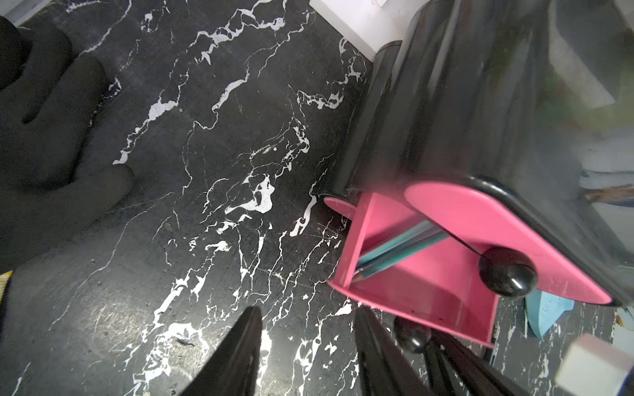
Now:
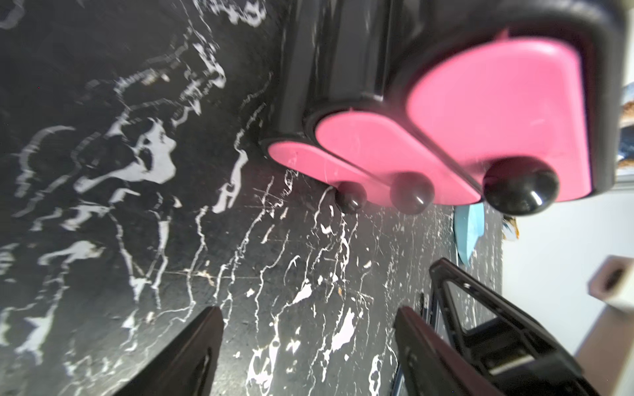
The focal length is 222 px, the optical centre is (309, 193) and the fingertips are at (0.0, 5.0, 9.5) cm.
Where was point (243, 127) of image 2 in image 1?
[316, 179]
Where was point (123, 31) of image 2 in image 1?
[258, 124]
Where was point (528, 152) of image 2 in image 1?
[513, 247]
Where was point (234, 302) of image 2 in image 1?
[294, 300]
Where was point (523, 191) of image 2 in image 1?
[508, 273]
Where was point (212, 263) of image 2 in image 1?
[284, 269]
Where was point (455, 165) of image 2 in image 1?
[461, 240]
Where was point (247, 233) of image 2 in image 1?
[309, 254]
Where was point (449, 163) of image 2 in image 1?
[456, 238]
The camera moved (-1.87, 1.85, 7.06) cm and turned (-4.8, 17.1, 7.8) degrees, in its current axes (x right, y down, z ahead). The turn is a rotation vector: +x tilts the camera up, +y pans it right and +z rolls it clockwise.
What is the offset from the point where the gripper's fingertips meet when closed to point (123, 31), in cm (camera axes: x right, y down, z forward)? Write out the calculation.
Same point in image 1: (258, 124)
Lens distortion: small
Without the rotation = (258, 124) rotated by (4.8, -17.1, -7.8) degrees = (165, 106)
Shift in y = 106 - 31 = 75 px
Pixels from centre = 106 - 193 = -87 px
Depth = (focal length * move down - pixels from centre * move ahead) / shift = (222 * 1.85 - (-87) * 7.06) / 75 = (410.7 - (-614.22)) / 75 = 1024.92 / 75 = 13.7 cm
Right of the camera: about -11.5 cm
Down from the camera: about -9.5 cm
From the fingertips = (right, down, depth) - fingertips = (-11.5, -9.5, 13.7) - (0.0, 5.0, 9.5) = (-11.5, -14.5, 4.2) cm
Would the fingertips close on that exact spot? no
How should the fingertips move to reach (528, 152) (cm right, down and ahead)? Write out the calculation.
Same point in image 1: (513, 247)
Lens distortion: small
Without the rotation = (513, 247) rotated by (4.8, -17.1, -7.8) degrees = (416, 201)
Shift in x = 416 - 528 = -112 px
Pixels from centre = 416 - 309 = 107 px
Depth = (focal length * move right - pixels from centre * move ahead) / shift = (222 * (-1.87) - 107 * 7.06) / (-112) = (-415.14 - 755.42) / (-112) = -1170.56 / (-112) = 10.5 cm
Right of the camera = (x - centre x) * depth / focal length = (528 - 309) * 10.5 / 222 = 10.4 cm
Down from the camera = (y - centre y) * depth / focal length = (152 - 193) * 10.5 / 222 = -1.9 cm
From the fingertips = (right, down, depth) - fingertips = (10.4, -1.9, 10.5) - (0.0, 5.0, 9.5) = (10.4, -6.9, 1.0) cm
Would the fingertips close on that exact spot? no
